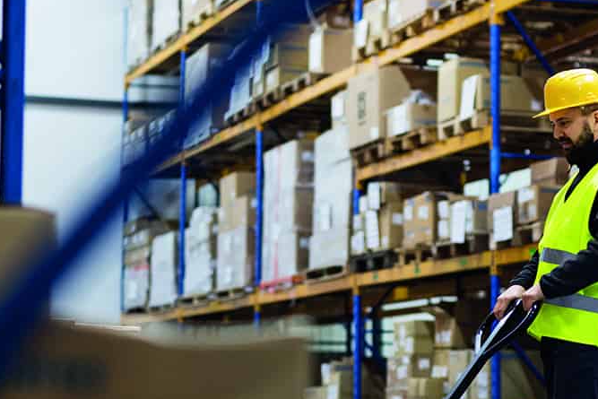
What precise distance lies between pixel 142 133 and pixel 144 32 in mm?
16594

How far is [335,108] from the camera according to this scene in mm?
13725

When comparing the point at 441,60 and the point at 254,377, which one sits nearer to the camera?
the point at 254,377

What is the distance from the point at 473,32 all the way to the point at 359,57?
5.16 feet

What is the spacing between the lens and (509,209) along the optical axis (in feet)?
36.1

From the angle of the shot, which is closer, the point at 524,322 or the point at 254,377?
the point at 254,377

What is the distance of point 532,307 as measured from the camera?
545 cm

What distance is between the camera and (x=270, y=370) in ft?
7.57

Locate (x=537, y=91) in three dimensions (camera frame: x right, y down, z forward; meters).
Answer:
(1.82, -0.82, 11.84)

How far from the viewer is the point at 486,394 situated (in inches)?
460

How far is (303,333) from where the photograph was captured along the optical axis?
2.32 metres

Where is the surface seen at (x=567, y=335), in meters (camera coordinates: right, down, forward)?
(0.95, 0.48, 5.43)

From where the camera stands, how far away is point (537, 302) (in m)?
5.43

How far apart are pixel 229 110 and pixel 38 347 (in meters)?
14.1

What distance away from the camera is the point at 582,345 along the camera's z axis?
5395mm

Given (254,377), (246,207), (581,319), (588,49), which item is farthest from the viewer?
(246,207)

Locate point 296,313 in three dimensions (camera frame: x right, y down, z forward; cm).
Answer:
(-3, 126, 1716)

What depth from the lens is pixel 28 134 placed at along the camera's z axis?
20303 millimetres

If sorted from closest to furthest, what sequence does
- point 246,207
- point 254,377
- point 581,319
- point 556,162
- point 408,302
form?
point 254,377 → point 581,319 → point 556,162 → point 246,207 → point 408,302

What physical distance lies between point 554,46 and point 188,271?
5.93 metres

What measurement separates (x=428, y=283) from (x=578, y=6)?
3543mm

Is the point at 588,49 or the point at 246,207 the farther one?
the point at 246,207

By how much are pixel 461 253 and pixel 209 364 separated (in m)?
9.73
